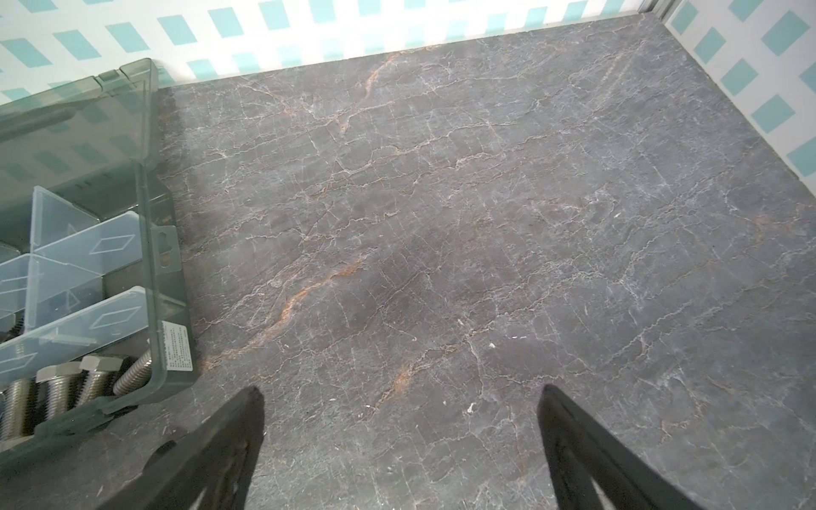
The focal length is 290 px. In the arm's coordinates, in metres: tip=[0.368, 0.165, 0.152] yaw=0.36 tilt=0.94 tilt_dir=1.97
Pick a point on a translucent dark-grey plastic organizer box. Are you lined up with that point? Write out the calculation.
Translucent dark-grey plastic organizer box: pixel (92, 279)
Where the gripper would land if lowered straight down: (408, 402)
Error right in the picture ≈ -0.277 m
Error up in the picture ≈ 0.093 m
Picture right, in the arm's axes = (cos(yaw), sin(yaw)) = (cos(0.36), sin(0.36)) = (0.936, 0.352)
Picture up, in the arm's axes = (-sin(yaw), cos(yaw)) = (-0.352, 0.936)
Move = error right * picture right + error up * picture up = -0.277 * (0.936, 0.352) + 0.093 * (-0.352, 0.936) = (-0.292, -0.010) m
Target = tip + move = (0.368, 0.165) + (-0.292, -0.010) = (0.076, 0.155) m
Length of the move = sqrt((-0.292)^2 + (-0.010)^2) = 0.292 m
Lined up (within 0.02 m)? 0.292 >= 0.02, so no
